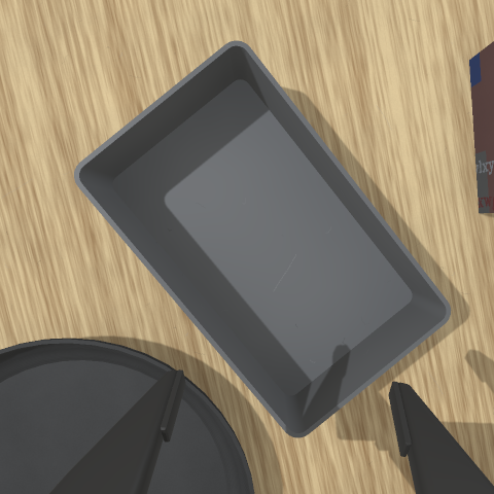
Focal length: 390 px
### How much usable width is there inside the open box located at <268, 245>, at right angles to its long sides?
9.1 centimetres

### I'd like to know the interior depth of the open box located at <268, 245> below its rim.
4.0 centimetres

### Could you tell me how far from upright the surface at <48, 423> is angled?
90 degrees

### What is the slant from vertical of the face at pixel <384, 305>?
90 degrees

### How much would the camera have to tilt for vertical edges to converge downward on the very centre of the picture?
4 degrees

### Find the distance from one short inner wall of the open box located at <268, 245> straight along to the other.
15.3 centimetres

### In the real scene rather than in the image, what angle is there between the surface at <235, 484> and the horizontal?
34 degrees

